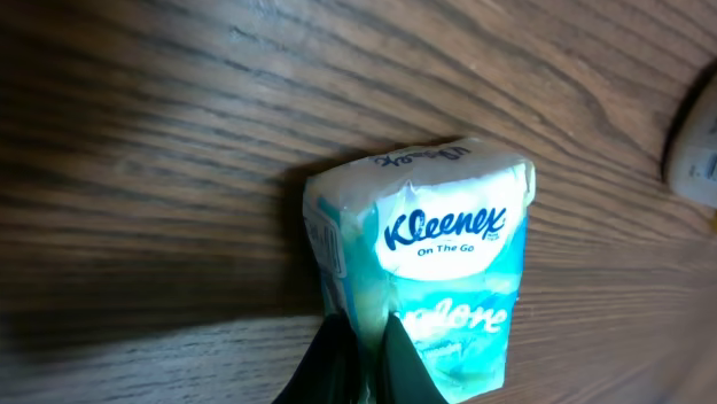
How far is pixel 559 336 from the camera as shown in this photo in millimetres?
194

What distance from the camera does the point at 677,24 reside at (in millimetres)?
136

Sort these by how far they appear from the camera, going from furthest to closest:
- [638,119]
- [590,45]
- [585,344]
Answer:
1. [585,344]
2. [638,119]
3. [590,45]

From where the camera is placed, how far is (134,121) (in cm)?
6.5

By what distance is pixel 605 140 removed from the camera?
143mm

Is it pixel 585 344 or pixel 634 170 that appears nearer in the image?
pixel 634 170

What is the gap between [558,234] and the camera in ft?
0.500

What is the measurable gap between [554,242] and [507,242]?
0.260 ft

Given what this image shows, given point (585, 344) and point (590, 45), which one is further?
point (585, 344)

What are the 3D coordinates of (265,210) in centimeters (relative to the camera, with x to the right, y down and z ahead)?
(-2.1, 0.2, 8.4)

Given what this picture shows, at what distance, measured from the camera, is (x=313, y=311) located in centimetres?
10.3

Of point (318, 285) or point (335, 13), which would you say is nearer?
point (335, 13)

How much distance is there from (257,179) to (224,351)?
46 mm

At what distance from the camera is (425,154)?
0.299 feet

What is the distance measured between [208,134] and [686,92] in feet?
0.641

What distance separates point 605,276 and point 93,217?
221mm

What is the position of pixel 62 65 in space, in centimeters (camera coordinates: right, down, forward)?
(-4.6, -2.1, 5.8)

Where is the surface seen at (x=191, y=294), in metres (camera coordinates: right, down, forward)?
(-0.037, 0.021, 0.083)

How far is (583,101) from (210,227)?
0.125m

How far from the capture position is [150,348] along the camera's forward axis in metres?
0.083

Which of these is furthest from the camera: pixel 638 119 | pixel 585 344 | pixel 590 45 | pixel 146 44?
pixel 585 344

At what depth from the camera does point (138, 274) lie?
0.075 metres

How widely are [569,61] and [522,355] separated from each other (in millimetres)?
136
